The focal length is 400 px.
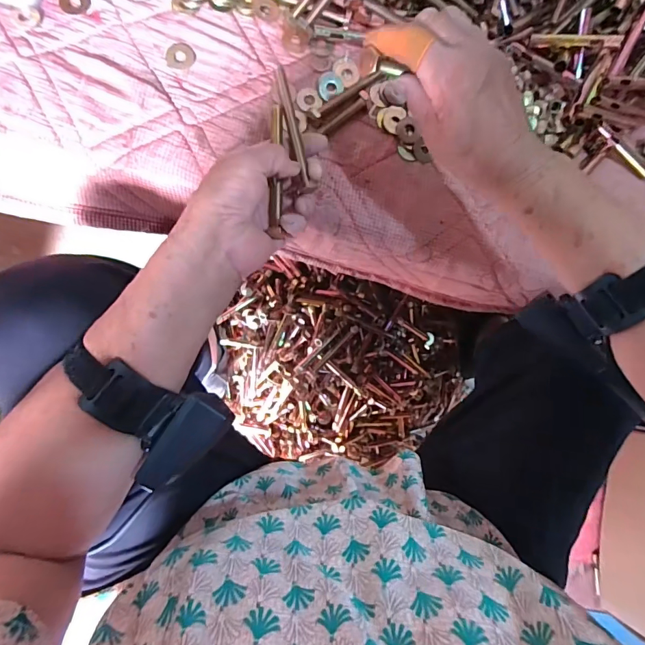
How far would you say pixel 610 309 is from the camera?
0.888 ft

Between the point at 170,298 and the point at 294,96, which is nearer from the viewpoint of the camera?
the point at 170,298

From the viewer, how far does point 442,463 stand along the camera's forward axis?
489 mm

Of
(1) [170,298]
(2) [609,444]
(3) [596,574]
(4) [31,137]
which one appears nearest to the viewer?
(1) [170,298]

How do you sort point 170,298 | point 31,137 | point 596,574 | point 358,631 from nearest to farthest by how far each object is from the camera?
point 358,631, point 170,298, point 31,137, point 596,574

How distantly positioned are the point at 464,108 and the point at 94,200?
32.9 cm

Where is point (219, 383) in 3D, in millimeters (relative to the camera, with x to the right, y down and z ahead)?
(-183, 108, 717)

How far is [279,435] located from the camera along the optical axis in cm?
75.0

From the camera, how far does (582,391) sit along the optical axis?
39.8 centimetres

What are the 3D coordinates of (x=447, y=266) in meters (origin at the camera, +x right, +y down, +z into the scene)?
(0.125, -0.056, 0.404)

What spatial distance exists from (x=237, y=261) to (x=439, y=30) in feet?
0.664

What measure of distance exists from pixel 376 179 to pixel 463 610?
343 millimetres

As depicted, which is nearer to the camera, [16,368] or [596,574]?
[16,368]

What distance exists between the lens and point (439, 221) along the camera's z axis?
386 mm

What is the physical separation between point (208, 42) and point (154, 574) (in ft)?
1.422

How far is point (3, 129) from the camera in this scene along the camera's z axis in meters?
0.335

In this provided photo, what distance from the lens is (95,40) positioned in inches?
13.96

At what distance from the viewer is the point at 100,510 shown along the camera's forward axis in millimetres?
268

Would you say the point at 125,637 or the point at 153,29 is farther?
the point at 153,29

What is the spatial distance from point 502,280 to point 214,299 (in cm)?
29.2

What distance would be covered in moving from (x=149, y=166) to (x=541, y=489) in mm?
508

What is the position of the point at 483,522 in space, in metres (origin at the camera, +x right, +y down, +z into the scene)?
(0.158, 0.197, 0.396)

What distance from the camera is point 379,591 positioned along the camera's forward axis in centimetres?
25.5
